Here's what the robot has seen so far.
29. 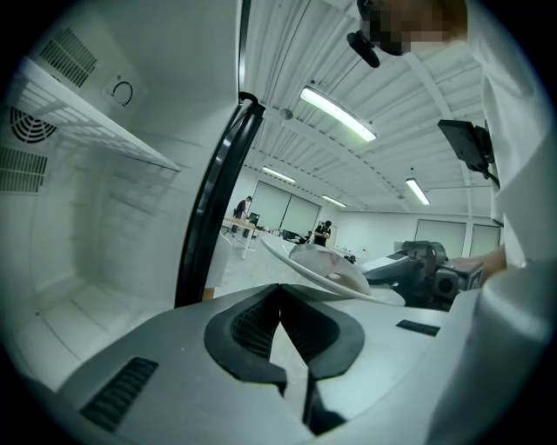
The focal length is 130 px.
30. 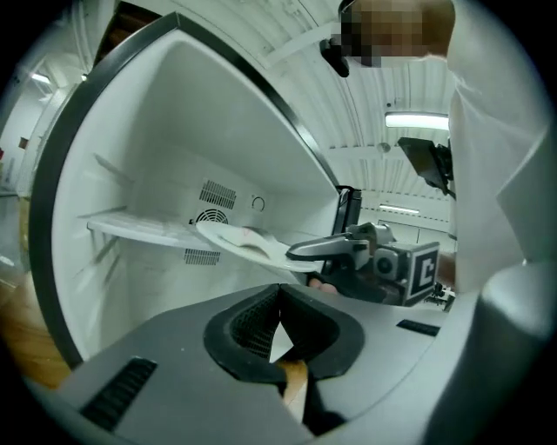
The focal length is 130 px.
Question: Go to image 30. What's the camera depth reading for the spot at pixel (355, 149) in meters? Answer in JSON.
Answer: {"estimate_m": 3.9}

